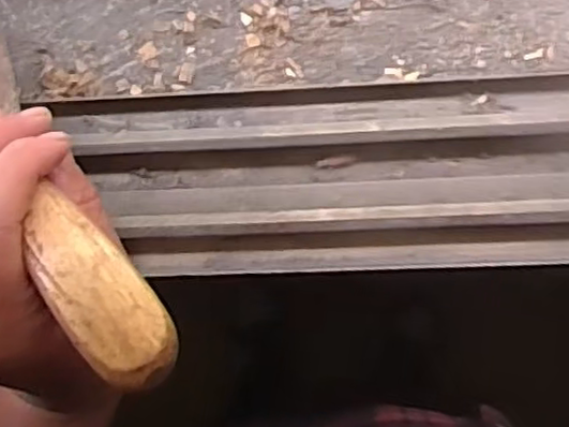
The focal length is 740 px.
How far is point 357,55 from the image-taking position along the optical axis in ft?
1.085

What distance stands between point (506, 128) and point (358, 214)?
0.067 meters

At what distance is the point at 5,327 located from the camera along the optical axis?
0.234m

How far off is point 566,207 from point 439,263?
0.051 metres

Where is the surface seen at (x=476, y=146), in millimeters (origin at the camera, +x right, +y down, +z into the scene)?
(77, -28, 308)

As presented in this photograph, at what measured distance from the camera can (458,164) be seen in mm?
309

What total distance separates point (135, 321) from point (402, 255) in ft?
0.399

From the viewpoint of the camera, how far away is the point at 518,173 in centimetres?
31.0

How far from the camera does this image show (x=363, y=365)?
3.747 feet

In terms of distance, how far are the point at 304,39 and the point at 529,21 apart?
0.319ft

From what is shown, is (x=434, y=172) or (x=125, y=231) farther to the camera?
(x=434, y=172)

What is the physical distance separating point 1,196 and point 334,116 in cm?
14.3

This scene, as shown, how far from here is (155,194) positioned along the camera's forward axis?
0.306 metres

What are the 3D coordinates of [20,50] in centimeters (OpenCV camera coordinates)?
(-12.4, -7.6, 33.4)

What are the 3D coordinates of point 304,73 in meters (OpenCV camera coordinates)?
(0.009, -0.063, 0.331)

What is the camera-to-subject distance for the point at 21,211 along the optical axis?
232 mm

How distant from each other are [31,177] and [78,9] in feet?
0.427

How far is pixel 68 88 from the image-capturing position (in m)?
0.330

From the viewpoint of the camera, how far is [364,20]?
32.9cm
